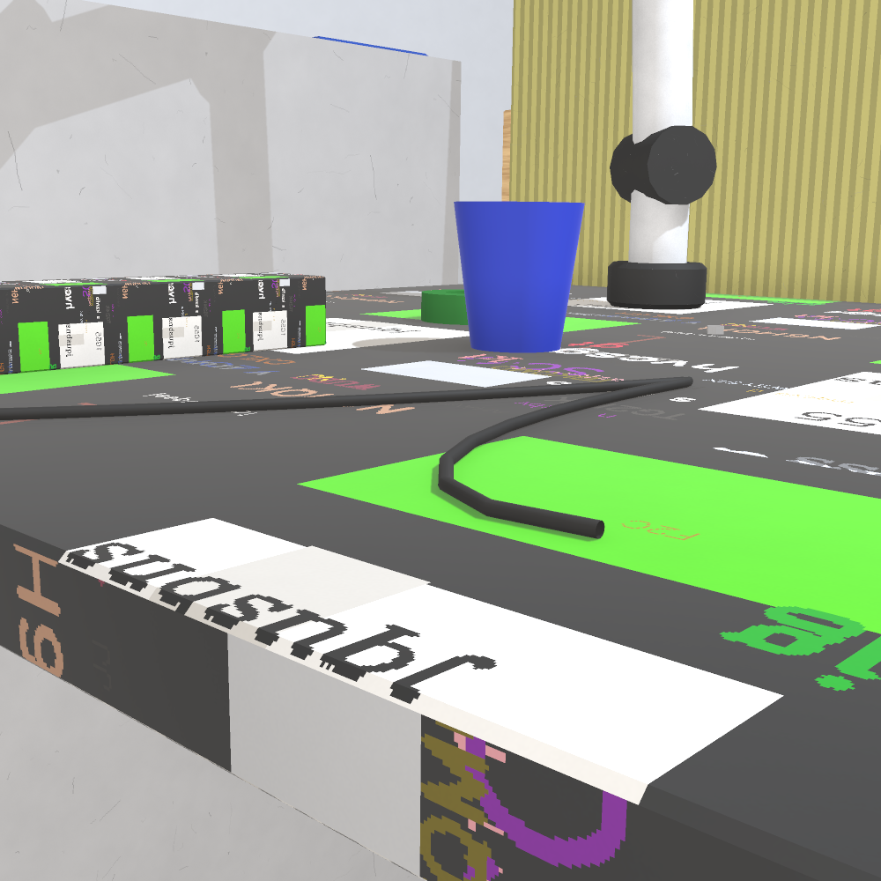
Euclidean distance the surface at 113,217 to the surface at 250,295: 460 millimeters
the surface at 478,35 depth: 3681 millimeters
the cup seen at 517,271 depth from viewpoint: 569 millimeters
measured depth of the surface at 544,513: 252 millimeters
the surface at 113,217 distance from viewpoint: 971 millimeters
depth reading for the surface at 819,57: 979 millimeters
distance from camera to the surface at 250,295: 567 millimeters
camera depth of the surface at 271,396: 433 millimeters
